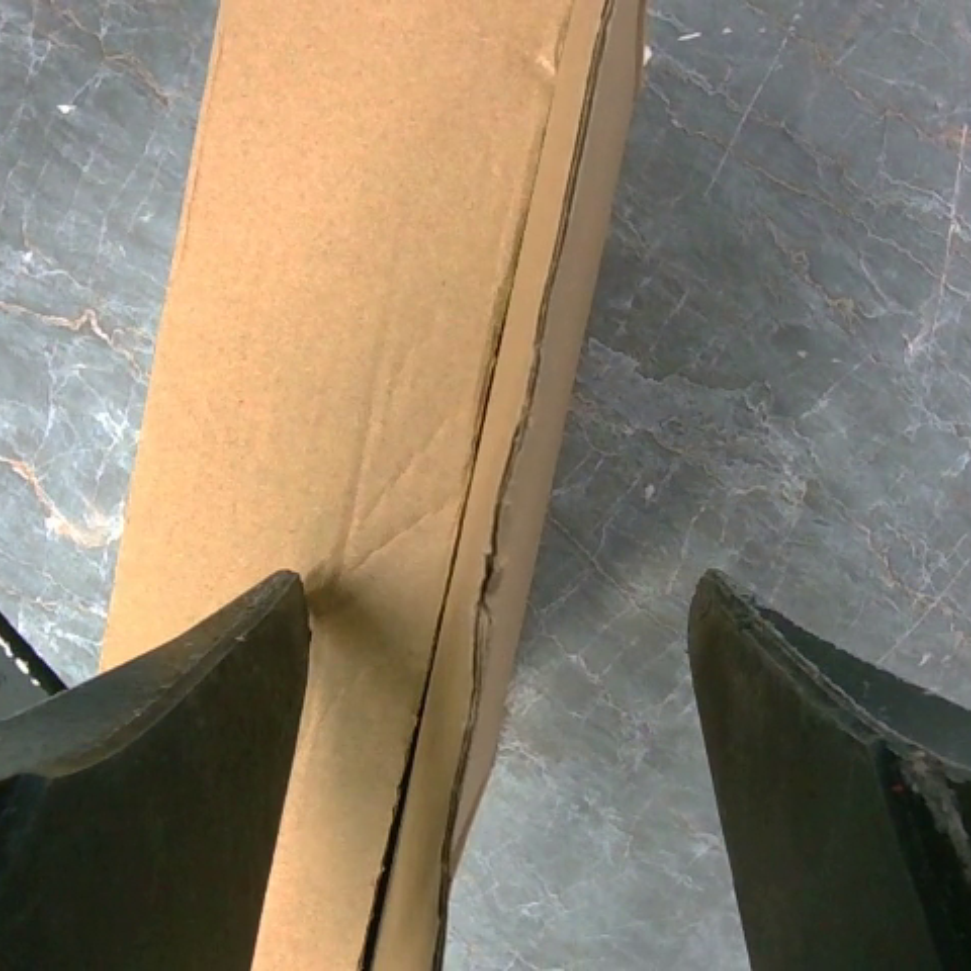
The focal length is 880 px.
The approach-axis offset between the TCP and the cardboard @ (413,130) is 5.6 centimeters.
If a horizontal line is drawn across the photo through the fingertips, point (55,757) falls below it.
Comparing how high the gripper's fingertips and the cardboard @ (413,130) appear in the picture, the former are lower.
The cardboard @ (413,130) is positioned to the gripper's left.
